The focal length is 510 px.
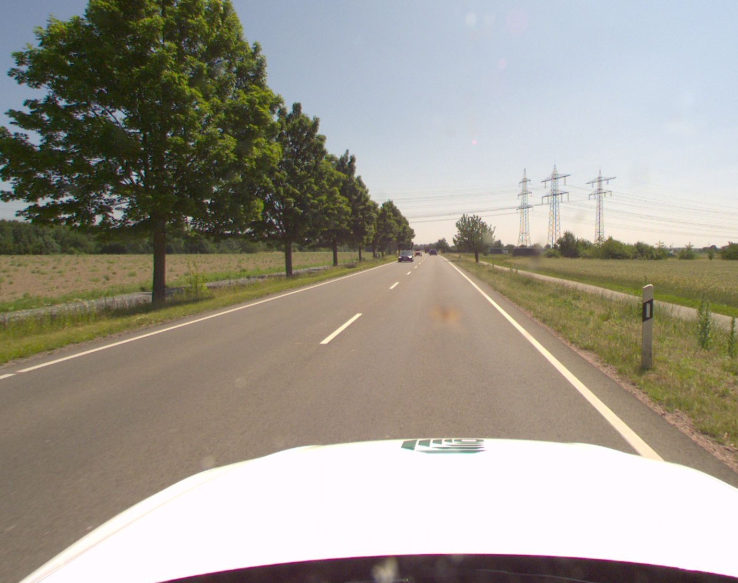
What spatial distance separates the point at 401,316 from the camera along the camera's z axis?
1167cm

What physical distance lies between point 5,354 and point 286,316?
5308mm

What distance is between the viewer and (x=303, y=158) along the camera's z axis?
104 feet

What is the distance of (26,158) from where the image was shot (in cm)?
1442

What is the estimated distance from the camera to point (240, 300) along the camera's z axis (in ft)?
55.0

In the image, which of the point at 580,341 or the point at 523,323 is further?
the point at 523,323

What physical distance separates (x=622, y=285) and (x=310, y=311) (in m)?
25.6

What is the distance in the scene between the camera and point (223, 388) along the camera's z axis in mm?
6066

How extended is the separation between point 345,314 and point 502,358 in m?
5.97

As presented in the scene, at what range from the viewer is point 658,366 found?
20.2 ft

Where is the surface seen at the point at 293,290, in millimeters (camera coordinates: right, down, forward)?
(-2933, -97, 21248)

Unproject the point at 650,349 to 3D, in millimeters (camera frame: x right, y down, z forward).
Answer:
(4294, 890, 7306)

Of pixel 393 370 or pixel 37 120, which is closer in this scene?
pixel 393 370

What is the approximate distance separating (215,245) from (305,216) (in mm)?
12497

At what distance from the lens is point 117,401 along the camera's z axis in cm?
584

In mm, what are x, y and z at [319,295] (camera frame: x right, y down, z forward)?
(-1593, 113, 18120)

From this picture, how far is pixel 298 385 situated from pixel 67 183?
1428 centimetres

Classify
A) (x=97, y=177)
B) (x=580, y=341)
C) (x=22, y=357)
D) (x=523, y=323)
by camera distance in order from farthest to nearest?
(x=97, y=177)
(x=523, y=323)
(x=22, y=357)
(x=580, y=341)

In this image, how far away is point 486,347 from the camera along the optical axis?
7849 millimetres

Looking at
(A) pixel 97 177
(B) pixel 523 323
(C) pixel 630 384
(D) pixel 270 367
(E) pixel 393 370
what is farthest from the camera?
(A) pixel 97 177

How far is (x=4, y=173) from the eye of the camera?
15.6 m

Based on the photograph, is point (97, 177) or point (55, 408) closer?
point (55, 408)

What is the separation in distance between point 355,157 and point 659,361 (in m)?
43.3
